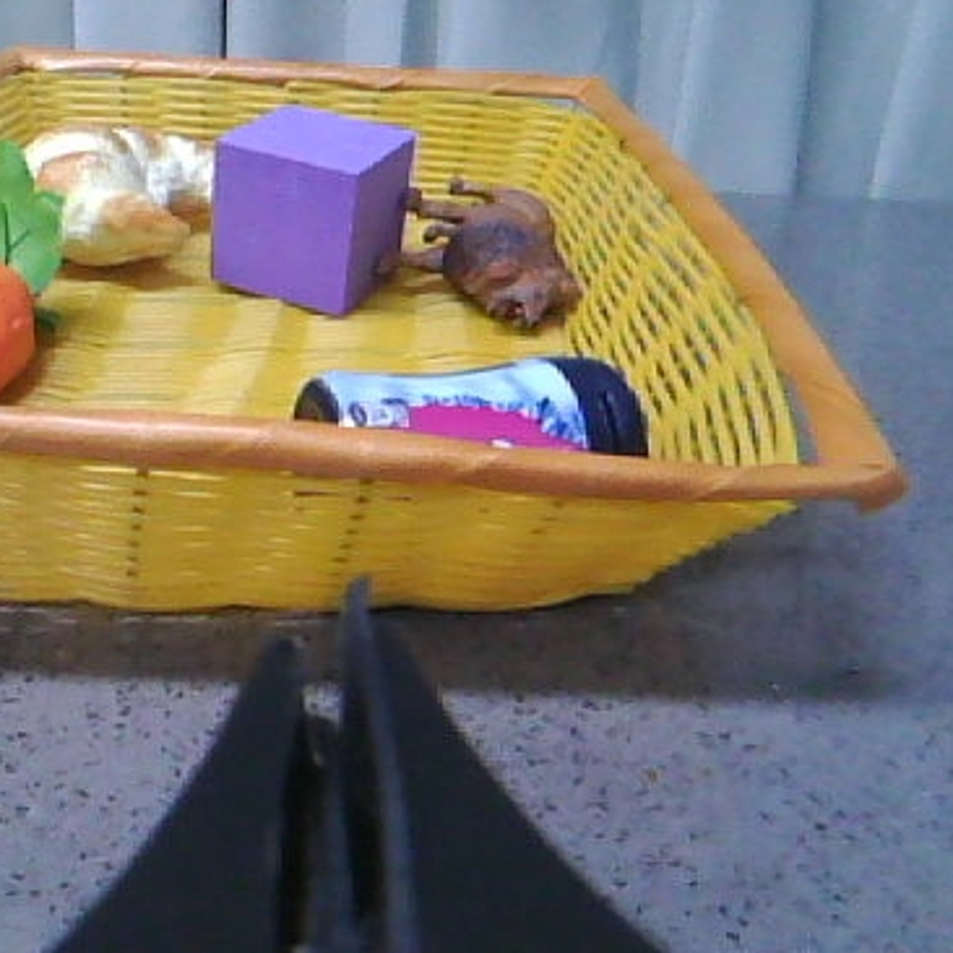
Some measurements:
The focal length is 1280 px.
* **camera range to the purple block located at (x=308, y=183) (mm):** 469
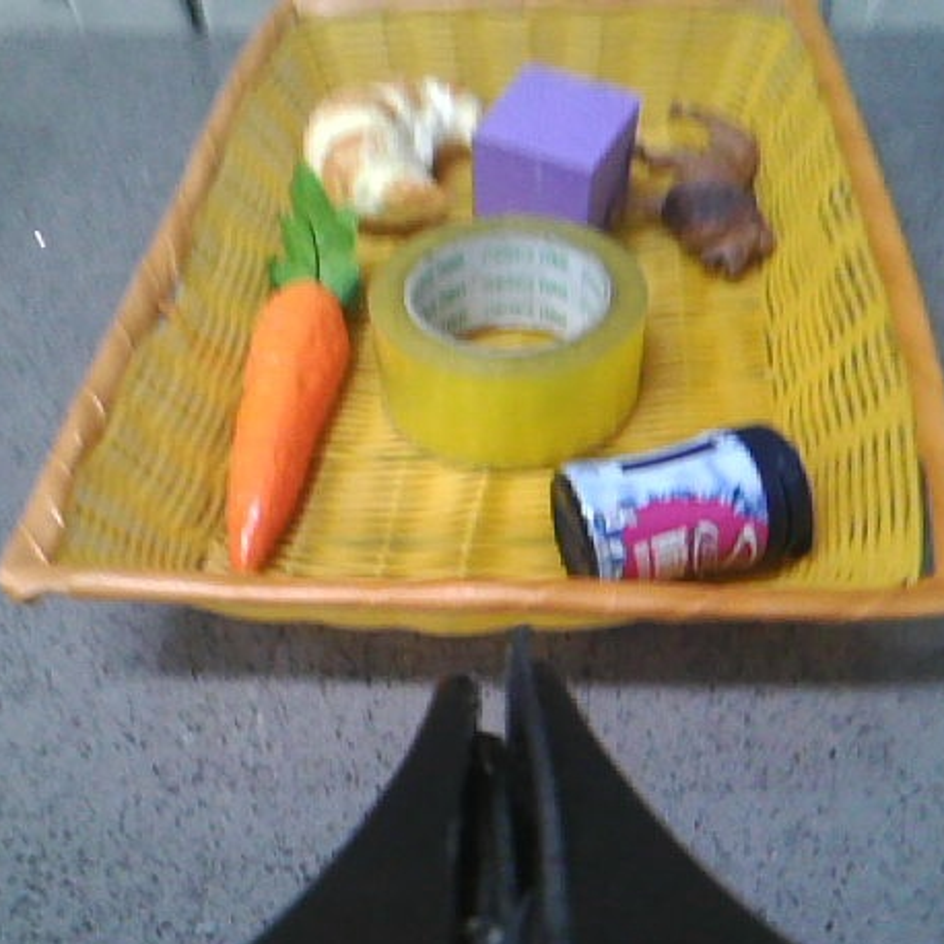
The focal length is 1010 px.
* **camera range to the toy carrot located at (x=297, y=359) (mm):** 403
